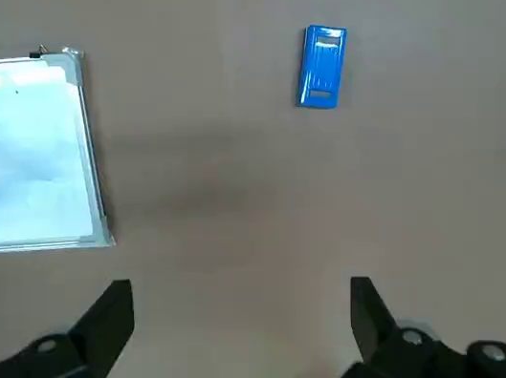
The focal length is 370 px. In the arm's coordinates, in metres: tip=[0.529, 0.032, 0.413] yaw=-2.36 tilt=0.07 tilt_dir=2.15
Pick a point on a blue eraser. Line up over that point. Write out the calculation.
Blue eraser: pixel (324, 41)
Going straight down, the gripper lands at: (264, 136)
Error right in the image ≈ 0.083 m
Error up in the image ≈ 0.133 m
Image right, in the arm's axes = (cos(yaw), sin(yaw)) = (cos(-2.36), sin(-2.36)) = (-0.710, -0.704)
Image up, in the arm's axes = (-sin(yaw), cos(yaw)) = (0.704, -0.710)
Move = error right * image right + error up * image up = 0.083 * (-0.710, -0.704) + 0.133 * (0.704, -0.710) = (0.035, -0.153) m
Target = tip + move = (0.529, 0.032) + (0.035, -0.153) = (0.564, -0.121) m
Distance to move = sqrt(0.035^2 + (-0.153)^2) = 0.157 m
Lined up already (within 0.02 m)? 0.157 >= 0.02, so no
